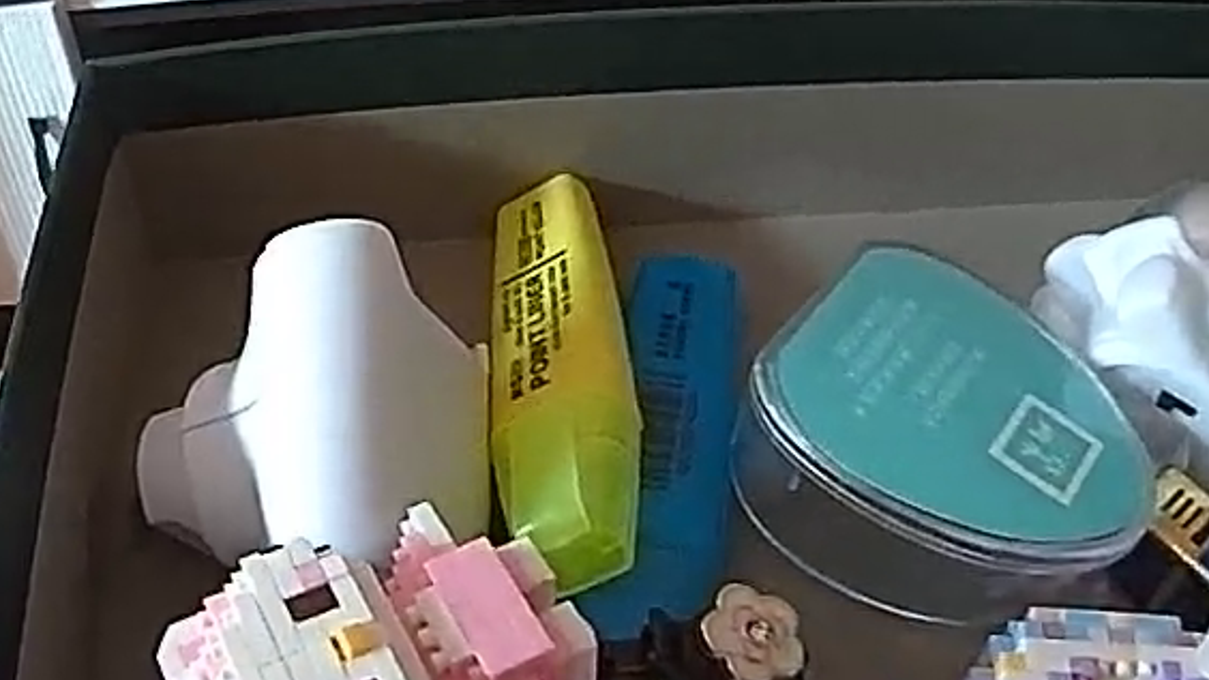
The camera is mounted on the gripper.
**Question:** I'm about to grab the teal-lidded container at pixel [929, 455]. How wide is it?
**Answer:** 63 millimetres.

**Question:** Need depth of the teal-lidded container at pixel [929, 455] from the camera.
**Answer:** 198 millimetres.

